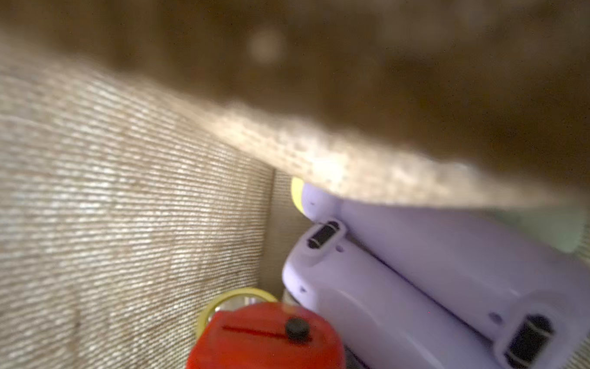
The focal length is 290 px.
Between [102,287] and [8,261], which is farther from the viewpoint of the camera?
[102,287]

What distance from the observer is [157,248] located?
105 mm

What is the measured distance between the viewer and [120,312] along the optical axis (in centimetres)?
9.5

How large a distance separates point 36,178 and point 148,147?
3.2cm

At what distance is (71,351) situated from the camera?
82 millimetres

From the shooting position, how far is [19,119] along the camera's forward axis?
2.45 inches

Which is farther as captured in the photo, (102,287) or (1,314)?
(102,287)

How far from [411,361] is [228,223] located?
0.093 meters

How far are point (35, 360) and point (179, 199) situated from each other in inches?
2.38

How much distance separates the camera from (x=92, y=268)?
0.084 metres

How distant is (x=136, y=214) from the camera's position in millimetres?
94

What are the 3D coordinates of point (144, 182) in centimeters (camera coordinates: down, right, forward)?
(-0.1, -5.0, 9.4)

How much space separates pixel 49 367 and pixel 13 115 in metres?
0.066

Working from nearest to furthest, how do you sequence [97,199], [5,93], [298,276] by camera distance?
[5,93] → [97,199] → [298,276]

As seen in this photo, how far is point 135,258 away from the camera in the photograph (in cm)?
9.7

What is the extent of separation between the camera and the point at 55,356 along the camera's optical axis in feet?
0.256

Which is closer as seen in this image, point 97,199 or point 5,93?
point 5,93

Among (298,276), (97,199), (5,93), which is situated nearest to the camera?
(5,93)

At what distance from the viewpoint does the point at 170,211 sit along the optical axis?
0.352 ft

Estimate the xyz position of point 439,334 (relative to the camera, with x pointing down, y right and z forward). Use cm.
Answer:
(4.5, 4.7, 9.6)

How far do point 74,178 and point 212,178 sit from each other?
5.7 cm

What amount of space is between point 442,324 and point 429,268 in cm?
1.7

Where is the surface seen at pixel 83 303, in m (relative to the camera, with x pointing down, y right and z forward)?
(0.034, -0.065, 0.084)
